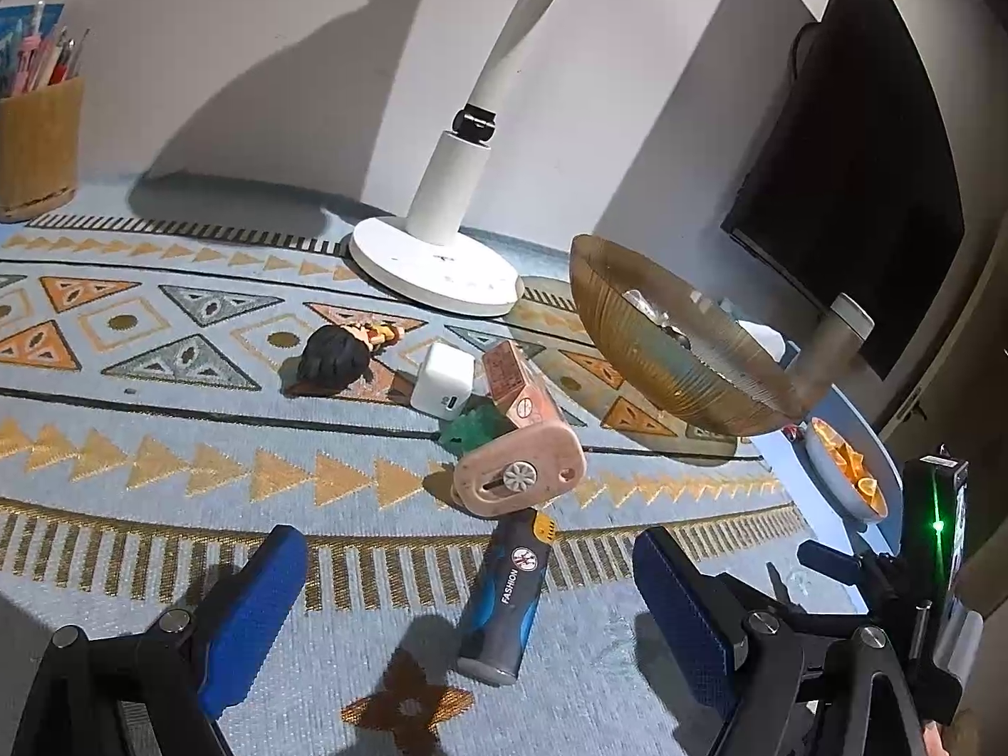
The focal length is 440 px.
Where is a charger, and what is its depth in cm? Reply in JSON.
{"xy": [443, 381], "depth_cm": 21.5}
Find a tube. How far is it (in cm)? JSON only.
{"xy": [506, 605], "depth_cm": 14.9}
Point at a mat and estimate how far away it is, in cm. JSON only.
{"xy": [115, 502], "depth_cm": 12.2}
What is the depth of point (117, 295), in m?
0.196
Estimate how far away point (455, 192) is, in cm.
34.3
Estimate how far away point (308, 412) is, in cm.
19.7
